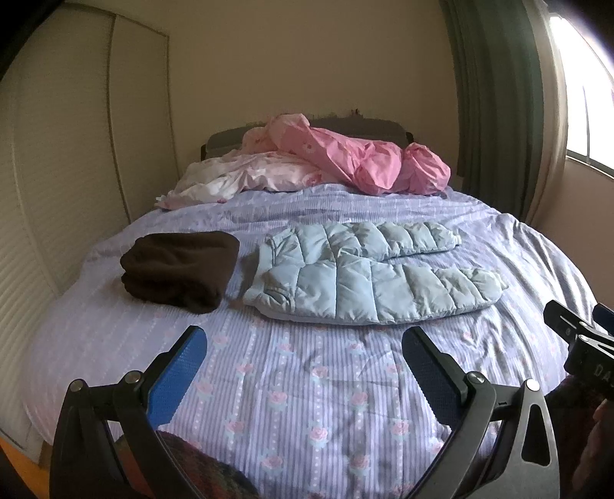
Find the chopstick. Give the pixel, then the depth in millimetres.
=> no chopstick visible
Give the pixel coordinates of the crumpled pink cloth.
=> <357, 157>
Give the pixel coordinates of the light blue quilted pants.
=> <368, 276>
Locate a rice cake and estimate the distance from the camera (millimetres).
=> no rice cake in this image
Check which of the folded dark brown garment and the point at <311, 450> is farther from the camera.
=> folded dark brown garment
